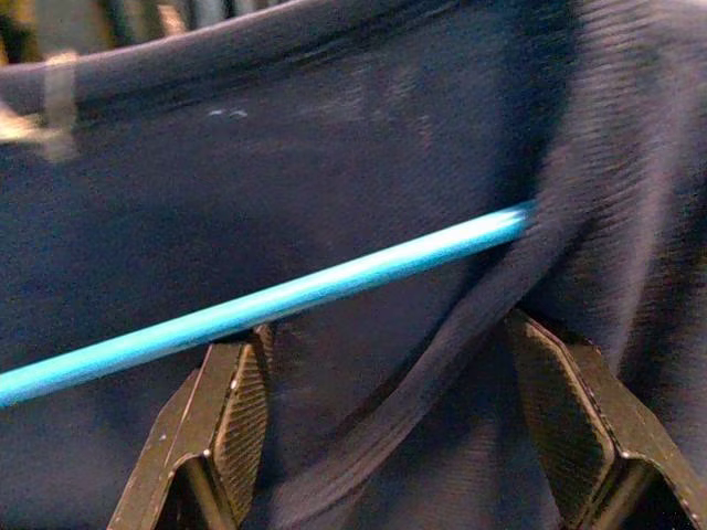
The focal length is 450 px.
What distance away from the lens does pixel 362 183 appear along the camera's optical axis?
0.093 m

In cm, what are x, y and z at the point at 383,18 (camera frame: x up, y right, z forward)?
(4.4, 0.6, 8.2)

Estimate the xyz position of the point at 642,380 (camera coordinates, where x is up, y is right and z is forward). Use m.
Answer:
(-0.028, 0.064, 0.097)

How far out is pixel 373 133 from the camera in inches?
3.56

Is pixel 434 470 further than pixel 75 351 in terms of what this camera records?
Yes

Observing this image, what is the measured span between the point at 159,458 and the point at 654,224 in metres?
0.094

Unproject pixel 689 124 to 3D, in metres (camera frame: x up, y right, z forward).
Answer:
(0.023, 0.059, 0.077)

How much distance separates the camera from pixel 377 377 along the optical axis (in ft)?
0.358

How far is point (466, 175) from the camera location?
0.300ft

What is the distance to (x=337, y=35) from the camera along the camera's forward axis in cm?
8.4

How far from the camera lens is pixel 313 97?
88 mm

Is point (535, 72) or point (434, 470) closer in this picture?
point (535, 72)

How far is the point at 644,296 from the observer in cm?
9.0

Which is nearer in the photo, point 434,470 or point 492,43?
point 492,43

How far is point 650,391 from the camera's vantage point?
0.311ft

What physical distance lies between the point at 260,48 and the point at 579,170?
62 mm

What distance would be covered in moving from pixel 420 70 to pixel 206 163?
4.7cm

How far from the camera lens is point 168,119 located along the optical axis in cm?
8.9

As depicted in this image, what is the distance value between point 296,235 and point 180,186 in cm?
2.6

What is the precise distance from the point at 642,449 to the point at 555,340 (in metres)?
0.022

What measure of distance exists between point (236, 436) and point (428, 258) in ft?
0.153
